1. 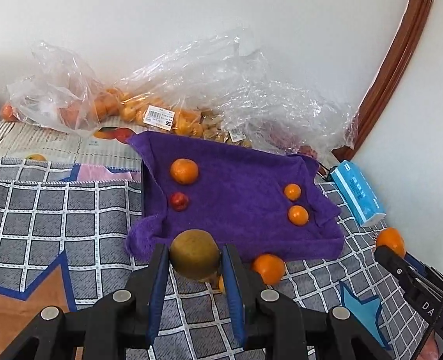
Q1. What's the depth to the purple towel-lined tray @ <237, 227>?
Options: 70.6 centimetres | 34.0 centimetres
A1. 34.0 centimetres

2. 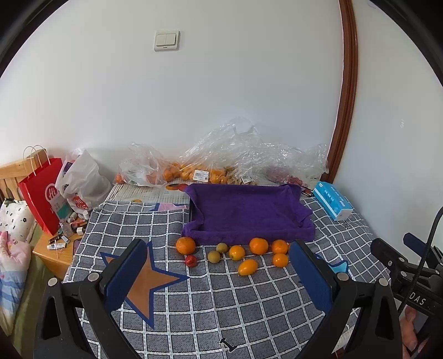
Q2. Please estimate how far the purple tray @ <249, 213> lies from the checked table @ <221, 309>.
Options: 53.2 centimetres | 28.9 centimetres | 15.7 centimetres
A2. 28.9 centimetres

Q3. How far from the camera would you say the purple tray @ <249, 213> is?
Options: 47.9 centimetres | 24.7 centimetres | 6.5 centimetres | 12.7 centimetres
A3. 47.9 centimetres

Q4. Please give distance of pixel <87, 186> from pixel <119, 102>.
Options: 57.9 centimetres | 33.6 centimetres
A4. 33.6 centimetres

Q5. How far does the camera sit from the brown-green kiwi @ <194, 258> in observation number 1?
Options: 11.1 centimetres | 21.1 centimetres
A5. 11.1 centimetres

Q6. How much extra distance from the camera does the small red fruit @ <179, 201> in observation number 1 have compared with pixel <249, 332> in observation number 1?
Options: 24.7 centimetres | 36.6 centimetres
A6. 24.7 centimetres

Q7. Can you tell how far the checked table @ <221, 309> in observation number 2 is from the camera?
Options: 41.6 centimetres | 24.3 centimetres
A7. 24.3 centimetres

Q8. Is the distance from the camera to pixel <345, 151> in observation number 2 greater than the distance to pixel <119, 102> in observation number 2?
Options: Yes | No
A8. Yes

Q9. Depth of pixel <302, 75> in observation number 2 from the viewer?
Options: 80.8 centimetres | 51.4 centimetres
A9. 51.4 centimetres

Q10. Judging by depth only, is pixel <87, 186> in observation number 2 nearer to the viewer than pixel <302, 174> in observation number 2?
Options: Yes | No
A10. Yes

